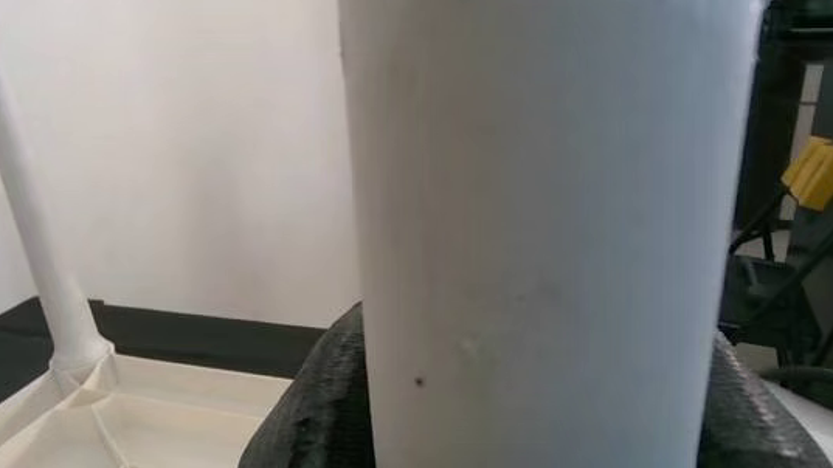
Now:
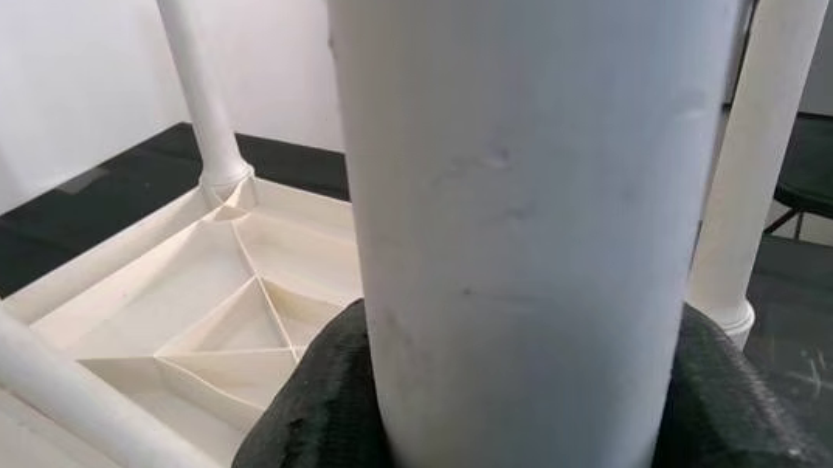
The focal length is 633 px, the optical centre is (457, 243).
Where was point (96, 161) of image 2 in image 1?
out of view
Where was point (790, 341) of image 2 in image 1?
hidden
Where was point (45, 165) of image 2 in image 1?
out of view
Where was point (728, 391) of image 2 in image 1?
on the gripper
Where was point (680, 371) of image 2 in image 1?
on the gripper
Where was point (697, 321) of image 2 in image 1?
on the gripper
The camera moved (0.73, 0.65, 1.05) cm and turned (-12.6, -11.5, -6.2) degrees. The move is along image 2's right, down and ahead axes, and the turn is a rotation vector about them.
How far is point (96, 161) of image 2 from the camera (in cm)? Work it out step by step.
Same point in image 1: out of view, so can't triangulate
Depth by eye ≈ 78.3 cm
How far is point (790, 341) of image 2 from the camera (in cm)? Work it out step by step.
Same point in image 1: hidden, so can't triangulate
Depth by eye ≈ 47.6 cm
